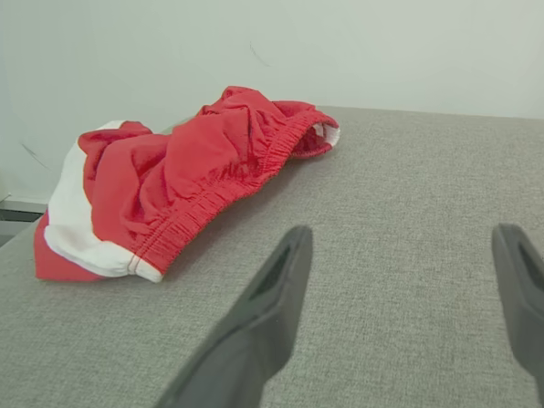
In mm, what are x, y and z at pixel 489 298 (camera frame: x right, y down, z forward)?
(114, 50, 216)

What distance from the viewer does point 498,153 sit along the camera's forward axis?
1.116 feet

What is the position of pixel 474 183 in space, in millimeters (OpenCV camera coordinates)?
(146, -17, 305)

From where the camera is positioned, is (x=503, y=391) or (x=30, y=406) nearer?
(x=503, y=391)

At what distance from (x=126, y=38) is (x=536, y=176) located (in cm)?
63.3

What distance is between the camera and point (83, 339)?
10.29 inches

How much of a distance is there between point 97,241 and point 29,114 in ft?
2.230

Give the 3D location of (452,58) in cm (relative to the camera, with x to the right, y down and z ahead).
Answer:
(23.8, -19.9, 56.9)

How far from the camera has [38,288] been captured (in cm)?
30.8

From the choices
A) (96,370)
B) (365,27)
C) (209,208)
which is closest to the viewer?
(96,370)

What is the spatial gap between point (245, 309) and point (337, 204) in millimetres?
233

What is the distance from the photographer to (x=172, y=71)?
0.737m

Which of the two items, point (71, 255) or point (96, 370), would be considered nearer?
point (96, 370)

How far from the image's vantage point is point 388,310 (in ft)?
0.739

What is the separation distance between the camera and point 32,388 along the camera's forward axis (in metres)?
0.243

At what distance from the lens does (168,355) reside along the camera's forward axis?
0.780ft

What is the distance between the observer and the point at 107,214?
29.8cm

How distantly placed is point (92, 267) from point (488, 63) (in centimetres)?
52.1

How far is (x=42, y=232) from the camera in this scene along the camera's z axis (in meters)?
0.334

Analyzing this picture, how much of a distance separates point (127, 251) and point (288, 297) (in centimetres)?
19.8

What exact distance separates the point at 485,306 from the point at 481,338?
0.020 m

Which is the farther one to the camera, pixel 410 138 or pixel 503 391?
pixel 410 138

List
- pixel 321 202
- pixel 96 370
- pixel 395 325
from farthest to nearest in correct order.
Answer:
pixel 321 202 → pixel 96 370 → pixel 395 325
